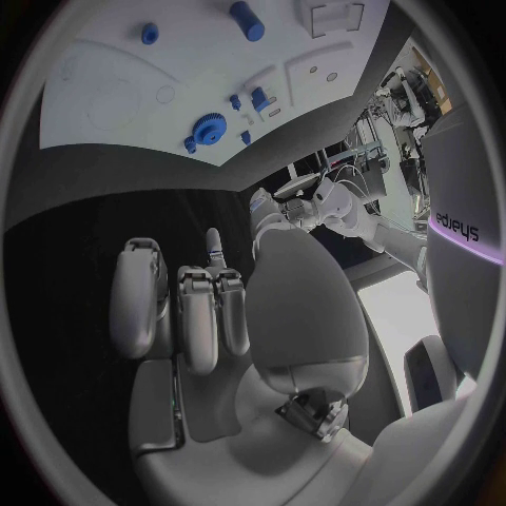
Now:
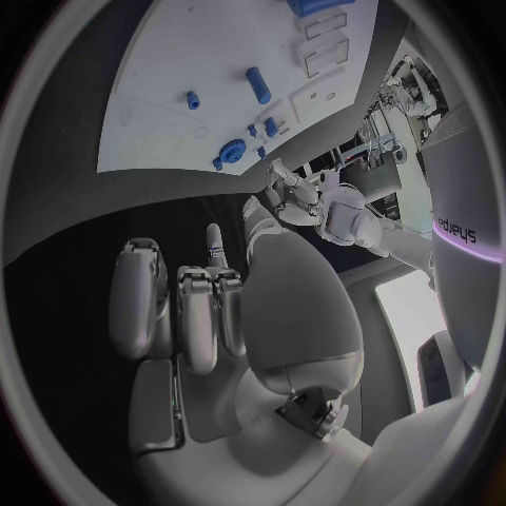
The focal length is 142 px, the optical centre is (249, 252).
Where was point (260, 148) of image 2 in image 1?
[245, 132]
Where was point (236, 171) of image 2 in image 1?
[215, 159]
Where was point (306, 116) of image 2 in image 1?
[301, 98]
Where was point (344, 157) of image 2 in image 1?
[330, 161]
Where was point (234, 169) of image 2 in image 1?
[211, 155]
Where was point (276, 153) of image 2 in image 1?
[263, 143]
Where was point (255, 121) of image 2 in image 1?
[239, 91]
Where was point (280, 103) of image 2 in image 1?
[273, 70]
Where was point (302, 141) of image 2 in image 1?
[292, 133]
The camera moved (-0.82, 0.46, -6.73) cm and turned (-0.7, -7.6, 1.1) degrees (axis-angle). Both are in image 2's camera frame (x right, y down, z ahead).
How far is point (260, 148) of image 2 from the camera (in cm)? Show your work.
In image 1: (245, 132)
Lens distortion: too large to triangulate
Depth by eye ≈ 32.5 cm
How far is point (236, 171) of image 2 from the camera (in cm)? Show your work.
In image 1: (215, 159)
Lens distortion: too large to triangulate
Depth by eye ≈ 40.4 cm
